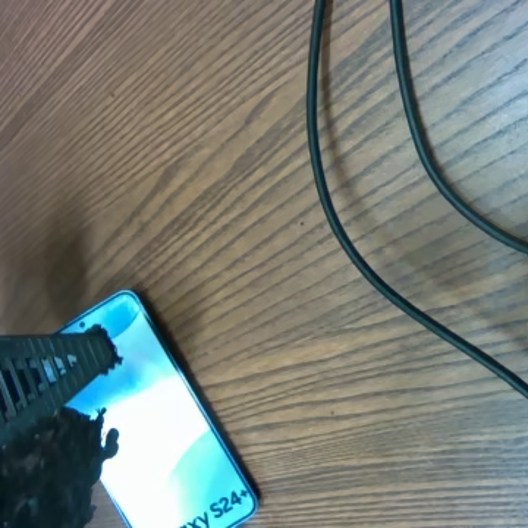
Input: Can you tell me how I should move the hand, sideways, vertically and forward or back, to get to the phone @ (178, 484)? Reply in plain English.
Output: 10.3 centimeters to the left, 19.1 centimeters down and 14.9 centimeters forward from the fingertips.
